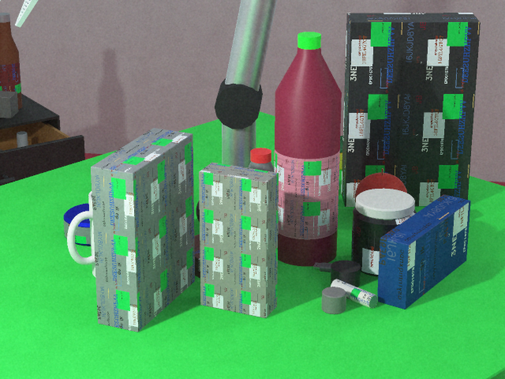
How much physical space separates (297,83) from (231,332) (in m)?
0.336

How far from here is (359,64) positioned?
181.3cm

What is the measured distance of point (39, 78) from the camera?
14.769 feet

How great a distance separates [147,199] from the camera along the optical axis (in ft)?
4.872

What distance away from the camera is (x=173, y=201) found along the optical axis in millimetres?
1552

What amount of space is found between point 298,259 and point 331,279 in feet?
0.231

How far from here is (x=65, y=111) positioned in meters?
4.530

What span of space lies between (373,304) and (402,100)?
15.05 inches

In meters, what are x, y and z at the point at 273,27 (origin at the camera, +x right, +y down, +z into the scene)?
(0.071, -0.554, 4.269)

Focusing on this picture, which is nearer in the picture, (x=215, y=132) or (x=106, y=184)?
(x=106, y=184)

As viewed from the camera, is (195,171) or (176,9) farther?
(176,9)

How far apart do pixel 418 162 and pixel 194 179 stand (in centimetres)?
36.6

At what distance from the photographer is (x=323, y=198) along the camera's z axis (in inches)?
65.56

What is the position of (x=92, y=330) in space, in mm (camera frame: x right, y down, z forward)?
(-195, 172, 1522)

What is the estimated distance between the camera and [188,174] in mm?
1582

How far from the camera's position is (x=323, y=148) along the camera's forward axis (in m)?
1.639

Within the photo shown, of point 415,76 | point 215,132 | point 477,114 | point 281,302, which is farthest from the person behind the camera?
point 477,114
